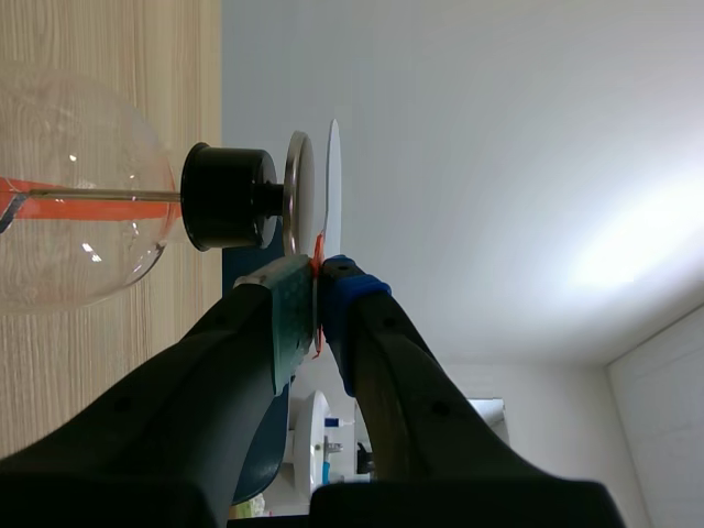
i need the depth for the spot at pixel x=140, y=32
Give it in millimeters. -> 334 millimeters
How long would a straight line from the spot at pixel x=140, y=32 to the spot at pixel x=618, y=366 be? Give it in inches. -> 116.1 inches
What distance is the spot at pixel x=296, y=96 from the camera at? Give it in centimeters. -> 104.0 centimeters
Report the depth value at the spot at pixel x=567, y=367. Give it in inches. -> 106.2 inches
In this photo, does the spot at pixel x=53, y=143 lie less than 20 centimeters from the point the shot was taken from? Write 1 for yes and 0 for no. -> 1
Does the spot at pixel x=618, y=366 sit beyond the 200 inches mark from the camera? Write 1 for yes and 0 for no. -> 0
